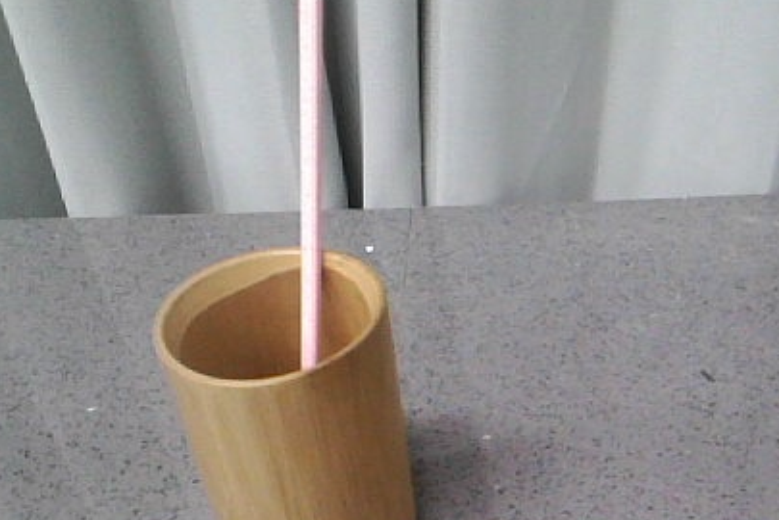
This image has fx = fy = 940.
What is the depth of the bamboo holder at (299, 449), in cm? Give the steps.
True size ~ 7.5 cm
Edge pixels: (192, 448), (403, 415)
Apparent size = sqrt((403 - 192)**2 + (448 - 415)**2) = 214 px
Depth = focal length * true size / apparent size = 940 * 7.5 / 214 = 32.9 cm
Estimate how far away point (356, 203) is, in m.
0.660
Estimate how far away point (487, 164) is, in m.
0.631
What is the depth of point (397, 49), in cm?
57.5
